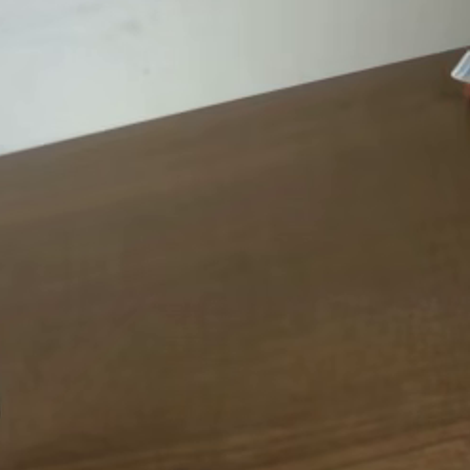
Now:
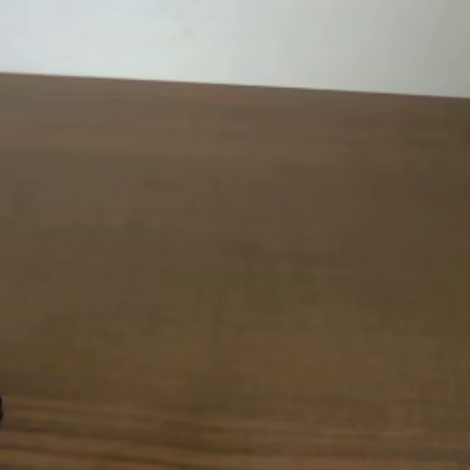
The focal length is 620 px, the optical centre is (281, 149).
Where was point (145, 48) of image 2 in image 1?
[111, 96]
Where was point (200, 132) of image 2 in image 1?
[180, 162]
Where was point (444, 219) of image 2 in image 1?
[430, 180]
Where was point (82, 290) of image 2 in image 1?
[91, 347]
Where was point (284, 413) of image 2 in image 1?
[302, 415]
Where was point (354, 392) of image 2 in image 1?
[367, 376]
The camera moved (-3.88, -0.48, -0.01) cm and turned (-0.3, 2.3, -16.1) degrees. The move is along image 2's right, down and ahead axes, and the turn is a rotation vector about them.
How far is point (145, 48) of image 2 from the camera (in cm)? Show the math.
In image 1: (111, 96)
Lens distortion: small
Corrected for the turn = (111, 96) rotated by (0.3, -2.3, 16.1) degrees = (106, 43)
Disparity in x = 106 - 145 = -39 px
Pixels from centre = 106 - 281 = -175 px
Depth = (focal length · move right - pixels from centre · move ahead) / disparity = (620 · (-3.88) - (-175) · (-0.01)) / (-39) = (-2405.6 - 1.75) / (-39) = -2407.35 / (-39) = 61.7 cm
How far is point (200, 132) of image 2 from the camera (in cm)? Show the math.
In image 1: (180, 162)
Lens distortion: small
Corrected for the turn = (180, 162) rotated by (0.3, -2.3, 16.1) degrees = (155, 127)
Disparity in x = 155 - 200 = -45 px
Pixels from centre = 155 - 281 = -126 px
Depth = (focal length · move right - pixels from centre · move ahead) / disparity = (620 · (-3.88) - (-126) · (-0.01)) / (-45) = (-2405.6 - 1.26) / (-45) = -2406.86 / (-45) = 53.5 cm
